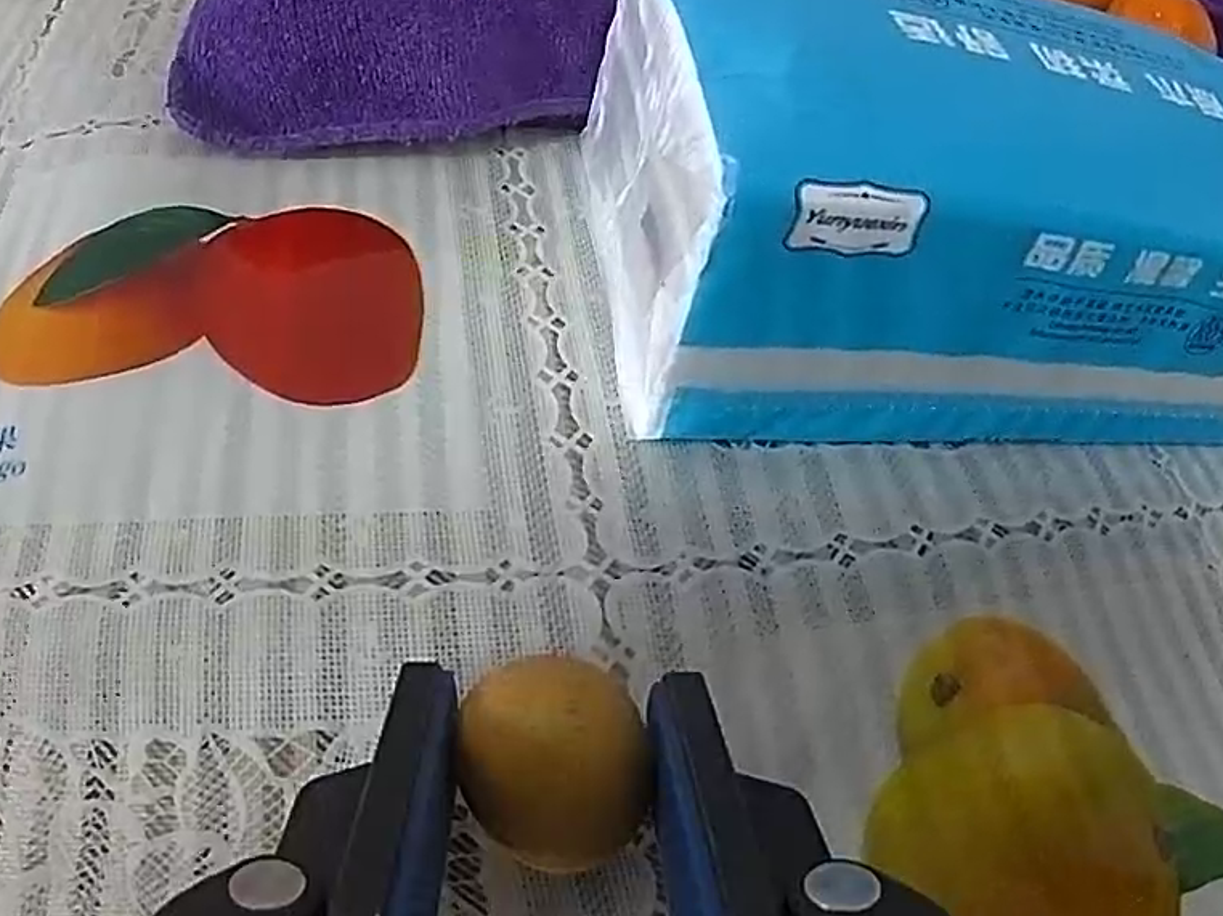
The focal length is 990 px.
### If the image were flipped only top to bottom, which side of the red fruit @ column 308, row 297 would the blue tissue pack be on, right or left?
Right.

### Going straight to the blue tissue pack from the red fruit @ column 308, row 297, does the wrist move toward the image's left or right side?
Right.

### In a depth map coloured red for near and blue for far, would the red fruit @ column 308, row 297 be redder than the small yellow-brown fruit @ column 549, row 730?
No.

